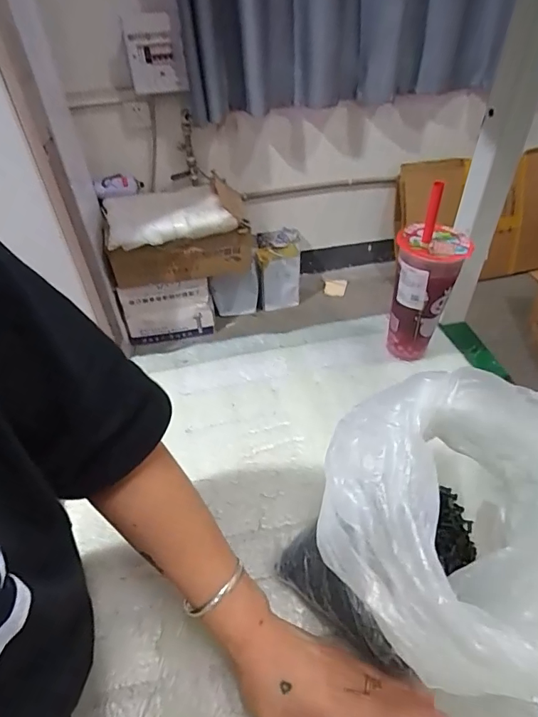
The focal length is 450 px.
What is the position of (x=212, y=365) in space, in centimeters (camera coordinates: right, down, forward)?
(-8.3, 1.1, 66.7)

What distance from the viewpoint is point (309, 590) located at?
0.420 m

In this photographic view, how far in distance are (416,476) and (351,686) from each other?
0.192m

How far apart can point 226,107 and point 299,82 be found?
25.1 cm

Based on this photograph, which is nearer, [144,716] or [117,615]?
[144,716]

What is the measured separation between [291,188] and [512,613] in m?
1.763

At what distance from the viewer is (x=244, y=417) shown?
593 mm

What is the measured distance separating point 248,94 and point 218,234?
450mm

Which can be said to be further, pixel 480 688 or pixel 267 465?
pixel 267 465

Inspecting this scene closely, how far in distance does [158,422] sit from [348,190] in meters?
1.791

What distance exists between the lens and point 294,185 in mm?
1796

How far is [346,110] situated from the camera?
5.115 ft

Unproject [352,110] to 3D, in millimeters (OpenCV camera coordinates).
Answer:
(291, -864, 1586)

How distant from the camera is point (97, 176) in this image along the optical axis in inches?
64.90

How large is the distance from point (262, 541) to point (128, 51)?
4.805 feet

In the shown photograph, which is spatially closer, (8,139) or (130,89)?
(8,139)

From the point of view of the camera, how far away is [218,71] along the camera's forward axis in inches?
54.70

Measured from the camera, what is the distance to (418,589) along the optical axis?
0.770ft

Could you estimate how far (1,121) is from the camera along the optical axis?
104.7cm

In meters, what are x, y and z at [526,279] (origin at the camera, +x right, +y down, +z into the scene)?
(1.225, -0.374, 2.166)

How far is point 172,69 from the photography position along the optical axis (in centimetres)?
134.8

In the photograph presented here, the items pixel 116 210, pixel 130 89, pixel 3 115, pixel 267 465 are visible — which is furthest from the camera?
pixel 116 210

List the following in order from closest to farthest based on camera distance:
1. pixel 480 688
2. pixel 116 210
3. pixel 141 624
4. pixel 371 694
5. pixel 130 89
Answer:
pixel 480 688, pixel 371 694, pixel 141 624, pixel 130 89, pixel 116 210
